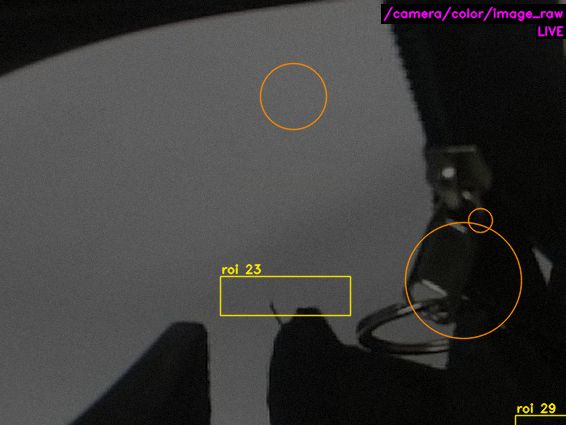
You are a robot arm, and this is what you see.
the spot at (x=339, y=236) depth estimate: 358 mm.
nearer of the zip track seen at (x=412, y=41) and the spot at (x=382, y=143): The zip track seen at (x=412, y=41).
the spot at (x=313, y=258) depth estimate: 356 mm.
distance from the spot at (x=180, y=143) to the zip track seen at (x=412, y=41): 328 mm.
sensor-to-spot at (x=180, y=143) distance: 418 mm.
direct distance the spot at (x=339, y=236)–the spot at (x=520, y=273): 231 mm.
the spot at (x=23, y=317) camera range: 387 mm.
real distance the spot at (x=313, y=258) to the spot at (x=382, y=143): 76 mm.
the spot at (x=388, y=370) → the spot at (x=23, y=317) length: 294 mm.
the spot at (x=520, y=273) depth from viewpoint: 127 mm.
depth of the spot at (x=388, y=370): 140 mm.
